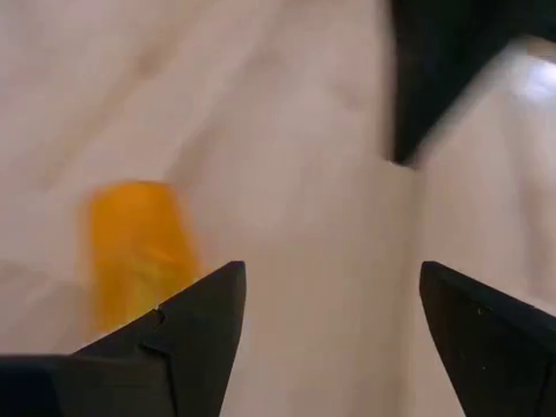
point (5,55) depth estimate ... 23 cm
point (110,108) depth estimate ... 22 cm
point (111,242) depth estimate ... 17 cm
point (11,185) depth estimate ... 18 cm
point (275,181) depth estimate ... 21 cm
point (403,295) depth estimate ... 18 cm
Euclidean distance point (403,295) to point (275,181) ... 9 cm
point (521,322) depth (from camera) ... 7 cm
